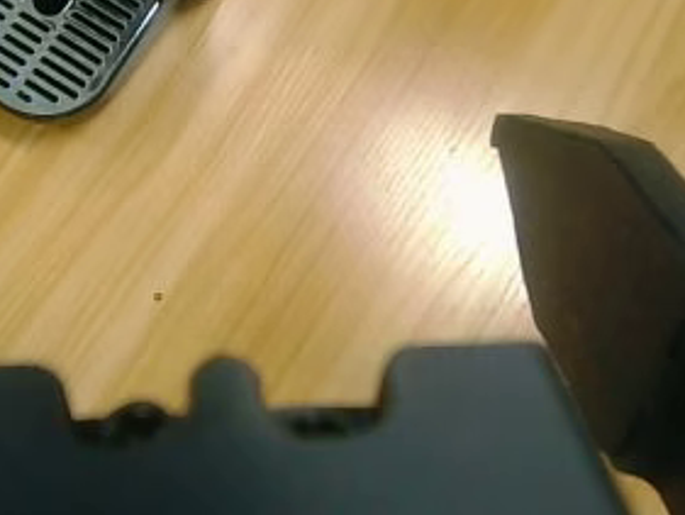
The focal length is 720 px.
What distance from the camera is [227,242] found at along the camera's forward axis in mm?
316

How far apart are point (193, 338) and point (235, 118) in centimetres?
10.0

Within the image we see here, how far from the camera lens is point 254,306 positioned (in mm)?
315

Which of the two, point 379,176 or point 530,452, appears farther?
point 379,176

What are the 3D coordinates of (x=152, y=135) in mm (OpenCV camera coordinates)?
(-85, -55, 316)

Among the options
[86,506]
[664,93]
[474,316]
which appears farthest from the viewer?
[664,93]

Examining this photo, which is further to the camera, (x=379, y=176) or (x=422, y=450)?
(x=379, y=176)

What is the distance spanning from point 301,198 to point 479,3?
125 millimetres

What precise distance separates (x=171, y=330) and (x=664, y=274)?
0.25 metres

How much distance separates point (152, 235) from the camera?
31.1cm

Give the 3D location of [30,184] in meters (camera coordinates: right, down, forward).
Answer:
(-0.138, -0.032, 0.304)

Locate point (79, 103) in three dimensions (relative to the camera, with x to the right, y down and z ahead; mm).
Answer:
(-109, -64, 285)

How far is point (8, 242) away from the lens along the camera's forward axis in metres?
0.30

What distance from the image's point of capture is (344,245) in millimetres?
325

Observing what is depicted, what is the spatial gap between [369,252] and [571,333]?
0.721ft

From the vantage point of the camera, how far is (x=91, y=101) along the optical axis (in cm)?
28.7

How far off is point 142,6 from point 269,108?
0.07m

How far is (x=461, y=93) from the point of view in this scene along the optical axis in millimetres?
341

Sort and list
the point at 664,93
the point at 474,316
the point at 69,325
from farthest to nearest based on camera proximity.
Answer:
the point at 664,93, the point at 474,316, the point at 69,325

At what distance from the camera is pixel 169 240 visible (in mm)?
312

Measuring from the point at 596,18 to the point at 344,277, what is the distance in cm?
16.8

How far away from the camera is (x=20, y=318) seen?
0.30m

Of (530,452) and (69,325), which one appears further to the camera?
(69,325)
